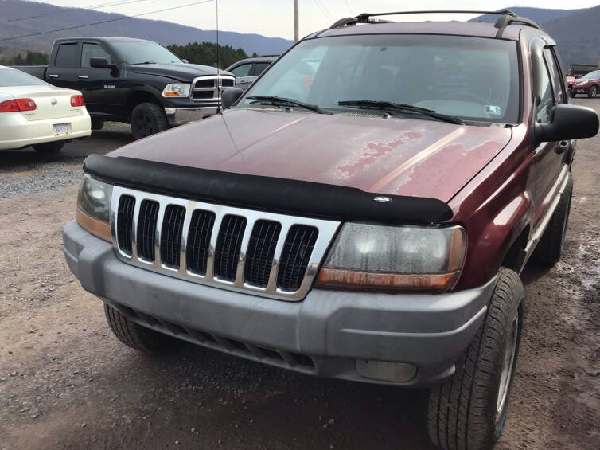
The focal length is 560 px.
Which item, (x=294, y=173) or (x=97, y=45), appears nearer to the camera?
(x=294, y=173)

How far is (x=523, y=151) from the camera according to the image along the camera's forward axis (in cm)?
257

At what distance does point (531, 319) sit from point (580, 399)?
92 centimetres

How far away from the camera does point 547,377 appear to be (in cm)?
296

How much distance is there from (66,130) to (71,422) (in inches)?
276

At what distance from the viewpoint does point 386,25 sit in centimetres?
355

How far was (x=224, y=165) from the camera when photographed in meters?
2.21

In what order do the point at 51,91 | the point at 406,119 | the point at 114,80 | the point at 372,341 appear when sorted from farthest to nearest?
the point at 114,80, the point at 51,91, the point at 406,119, the point at 372,341

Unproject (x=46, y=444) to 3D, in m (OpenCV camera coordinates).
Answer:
(-1.11, 0.96, 2.45)

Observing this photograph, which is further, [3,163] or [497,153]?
[3,163]

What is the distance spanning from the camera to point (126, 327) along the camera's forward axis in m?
2.94

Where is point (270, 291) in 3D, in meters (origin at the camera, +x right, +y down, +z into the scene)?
(-0.10, 0.23, 1.98)

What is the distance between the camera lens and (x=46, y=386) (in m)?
2.89

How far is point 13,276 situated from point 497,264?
3673 mm

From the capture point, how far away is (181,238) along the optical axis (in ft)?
7.03

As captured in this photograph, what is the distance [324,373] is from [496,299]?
2.41 ft

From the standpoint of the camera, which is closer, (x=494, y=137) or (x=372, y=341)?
(x=372, y=341)

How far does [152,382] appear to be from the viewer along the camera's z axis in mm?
2922

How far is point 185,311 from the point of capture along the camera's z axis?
2.10 meters

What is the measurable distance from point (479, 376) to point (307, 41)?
259 centimetres

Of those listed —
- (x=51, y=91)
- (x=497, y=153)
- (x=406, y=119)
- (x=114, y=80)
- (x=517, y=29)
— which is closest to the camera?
(x=497, y=153)

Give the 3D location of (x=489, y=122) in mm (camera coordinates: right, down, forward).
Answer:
(939, -508, 2742)

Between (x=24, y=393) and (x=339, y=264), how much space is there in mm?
1919
